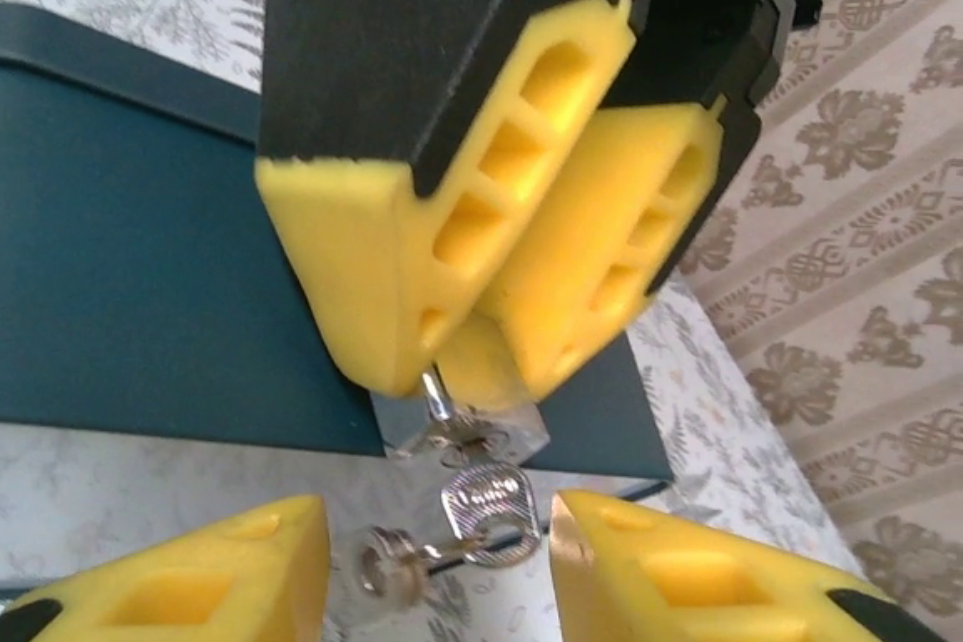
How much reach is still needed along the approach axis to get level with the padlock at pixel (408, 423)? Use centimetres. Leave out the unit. 1.0
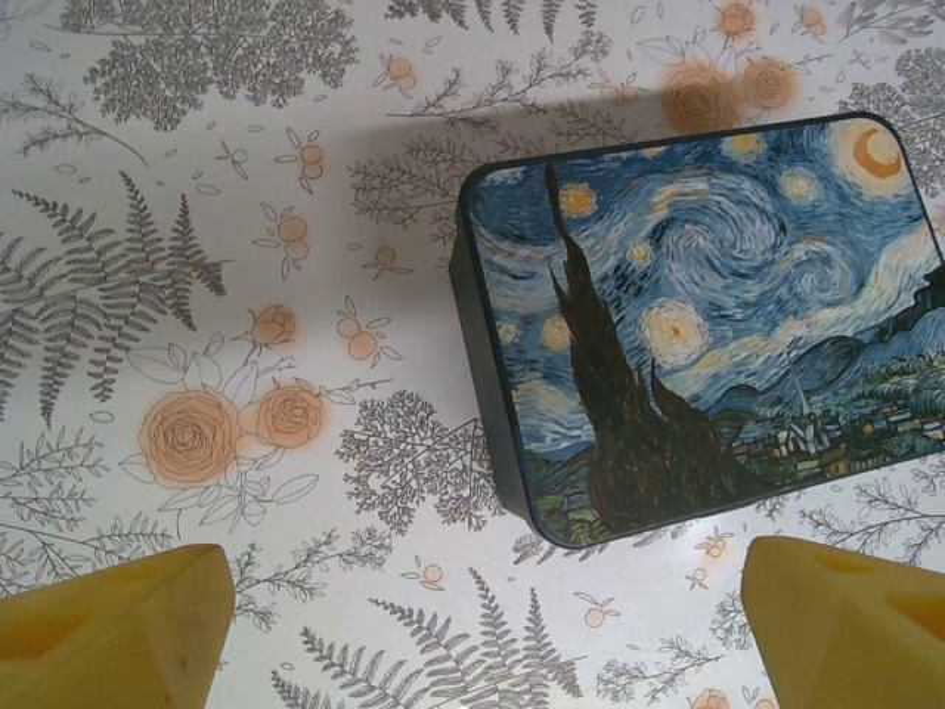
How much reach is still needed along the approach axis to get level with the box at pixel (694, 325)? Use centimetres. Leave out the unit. 10.9
